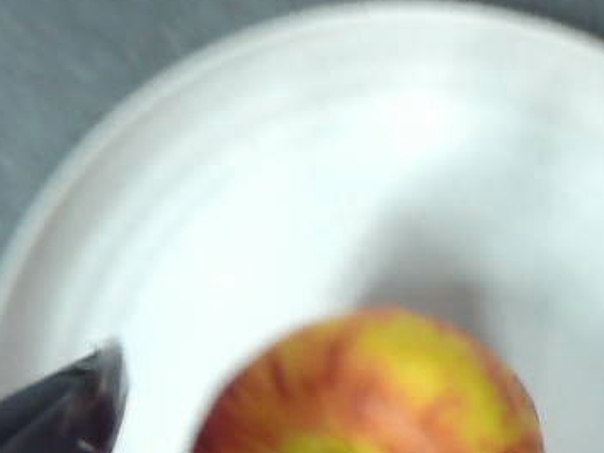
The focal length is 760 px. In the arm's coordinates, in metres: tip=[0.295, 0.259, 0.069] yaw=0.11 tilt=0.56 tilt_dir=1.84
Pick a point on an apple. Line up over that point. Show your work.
Apple: pixel (376, 440)
Going straight down, the gripper lands at: (383, 365)
Gap right in the image ≈ 0.000 m
Gap up in the image ≈ -0.012 m
Image right, in the arm's axes = (cos(yaw), sin(yaw)) = (cos(0.11), sin(0.11)) = (0.994, 0.110)
Image up, in the arm's axes = (-sin(yaw), cos(yaw)) = (-0.110, 0.994)
Move = gap right · image right + gap up · image up = 0.000 · (0.994, 0.110) + (-0.012) · (-0.110, 0.994) = (0.001, -0.012) m
New position = tip + move = (0.295, 0.259) + (0.001, -0.012) = (0.296, 0.247) m
Distance to move = √(0.001² + (-0.012)²) = 0.012 m
Lined up to begin with (within 0.02 m)? 0.012 < 0.02, so yes
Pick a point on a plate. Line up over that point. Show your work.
Plate: pixel (478, 167)
Going straight down, the gripper lands at: (383, 365)
Gap right in the image ≈ 0.019 m
Gap up in the image ≈ 0.048 m
Image right, in the arm's axes = (cos(yaw), sin(yaw)) = (cos(0.11), sin(0.11)) = (0.994, 0.110)
Image up, in the arm's axes = (-sin(yaw), cos(yaw)) = (-0.110, 0.994)
Move = gap right · image right + gap up · image up = 0.019 · (0.994, 0.110) + 0.048 · (-0.110, 0.994) = (0.014, 0.050) m
New position = tip + move = (0.295, 0.259) + (0.014, 0.050) = (0.309, 0.309) m
Distance to move = √(0.014² + 0.050²) = 0.052 m
Lined up to begin with (within 0.02 m)? 0.052 ≥ 0.02, so no
